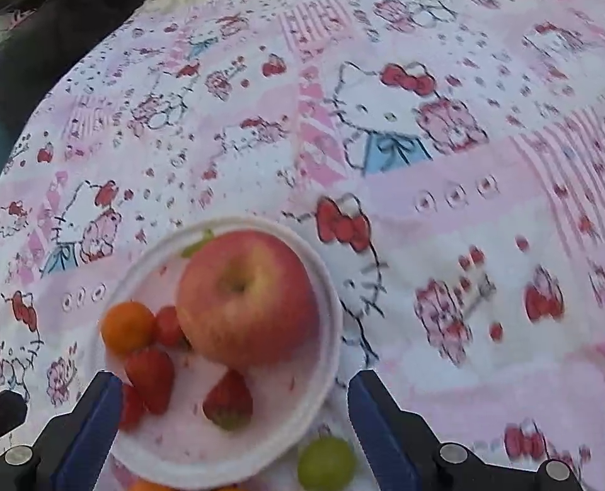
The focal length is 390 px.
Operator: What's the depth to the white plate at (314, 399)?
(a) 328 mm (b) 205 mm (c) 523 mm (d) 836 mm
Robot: (b)
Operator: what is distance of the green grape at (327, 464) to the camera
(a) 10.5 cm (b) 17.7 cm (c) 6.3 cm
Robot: (b)
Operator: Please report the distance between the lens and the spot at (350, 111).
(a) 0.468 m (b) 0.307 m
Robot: (b)
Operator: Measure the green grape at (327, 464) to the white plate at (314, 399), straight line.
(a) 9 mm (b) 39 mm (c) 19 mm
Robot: (b)
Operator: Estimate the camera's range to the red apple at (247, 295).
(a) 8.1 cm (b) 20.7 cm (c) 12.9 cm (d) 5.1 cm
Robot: (b)
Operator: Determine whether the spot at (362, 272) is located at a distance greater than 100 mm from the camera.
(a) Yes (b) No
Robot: (a)
